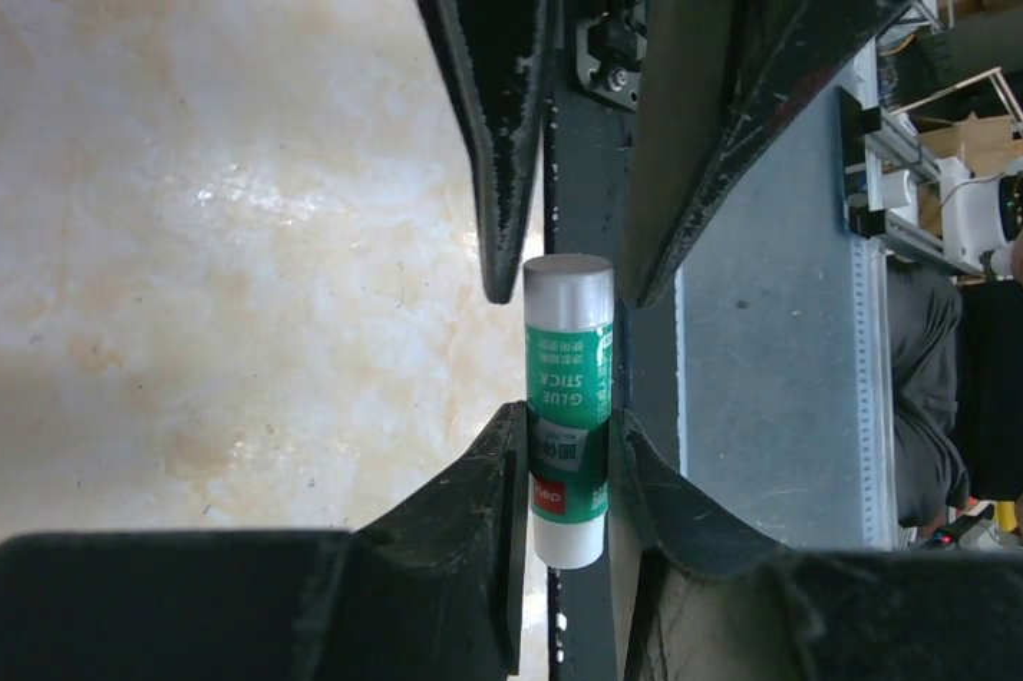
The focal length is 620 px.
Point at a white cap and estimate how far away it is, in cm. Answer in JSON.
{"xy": [566, 541], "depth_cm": 14.5}
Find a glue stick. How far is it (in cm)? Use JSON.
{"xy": [566, 278], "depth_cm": 12.3}
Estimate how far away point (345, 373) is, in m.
0.266
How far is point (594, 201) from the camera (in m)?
0.389
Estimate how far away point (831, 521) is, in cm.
61.4
